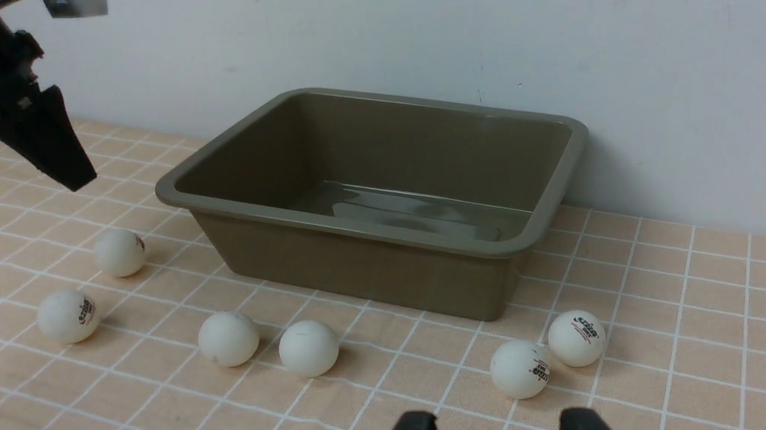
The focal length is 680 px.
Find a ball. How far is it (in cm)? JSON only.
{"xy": [229, 339], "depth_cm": 48.1}
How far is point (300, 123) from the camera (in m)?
0.681
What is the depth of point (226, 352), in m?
0.482
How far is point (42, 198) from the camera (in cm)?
71.9
